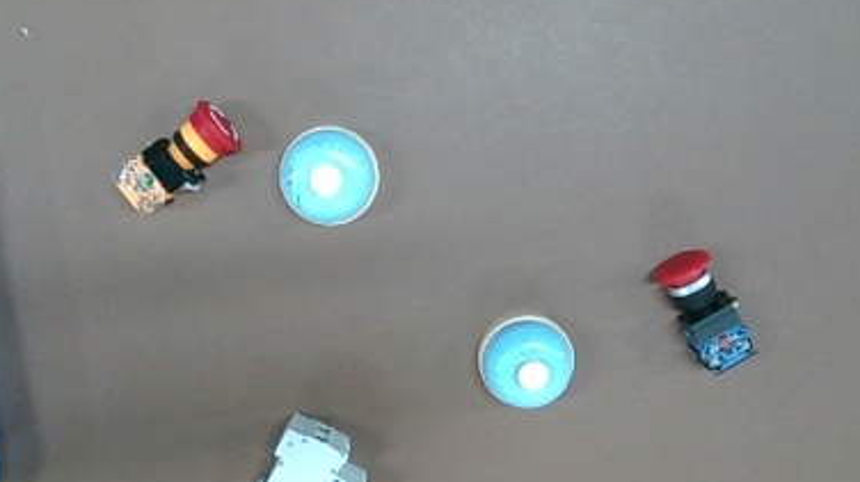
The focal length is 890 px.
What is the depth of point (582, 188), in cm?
58.9
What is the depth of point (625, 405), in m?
0.616
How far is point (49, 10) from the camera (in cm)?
56.0
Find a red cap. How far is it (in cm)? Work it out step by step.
Location: (682, 268)
Edge pixels: (656, 283), (710, 256)
Span in pixels = √((710 - 656)² + (283 - 256)²) = 60 px
True span ≈ 3.8 cm
Depth = focal length × true span / span in pixels = 890 × 3.8 / 60 = 56.4 cm
